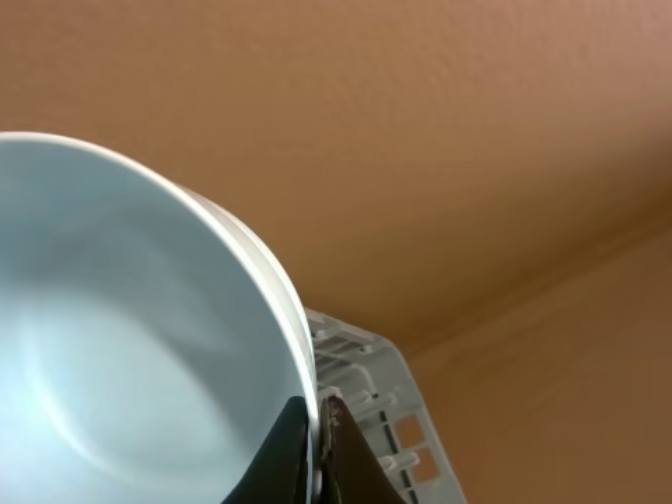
checking depth order, point (255, 143) or point (534, 399) nearer the camera?
=> point (255, 143)
Give a pixel on the pale blue bowl, and its distance along the optical axis in metres.
=> (53, 322), 0.13 metres
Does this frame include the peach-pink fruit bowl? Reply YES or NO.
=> NO
What's the depth of point (364, 24) in this frame (metres)?
=> 0.18
